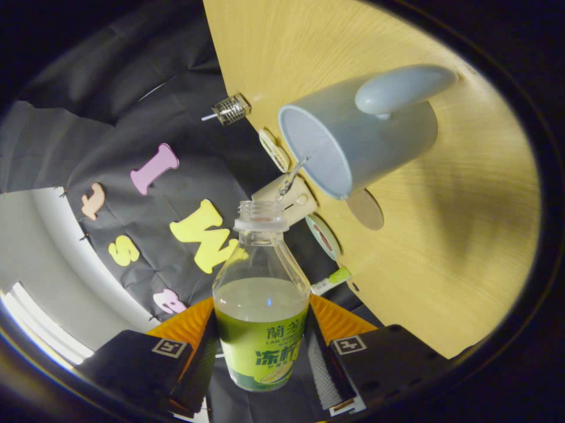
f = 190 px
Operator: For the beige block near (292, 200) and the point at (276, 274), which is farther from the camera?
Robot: the beige block near (292, 200)
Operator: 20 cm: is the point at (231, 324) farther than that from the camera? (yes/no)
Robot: no
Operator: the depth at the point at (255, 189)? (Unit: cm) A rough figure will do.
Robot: roughly 80 cm
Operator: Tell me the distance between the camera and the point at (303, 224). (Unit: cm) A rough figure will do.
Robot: roughly 84 cm
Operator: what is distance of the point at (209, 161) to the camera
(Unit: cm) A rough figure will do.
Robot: roughly 76 cm
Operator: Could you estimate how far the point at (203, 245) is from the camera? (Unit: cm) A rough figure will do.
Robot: roughly 86 cm
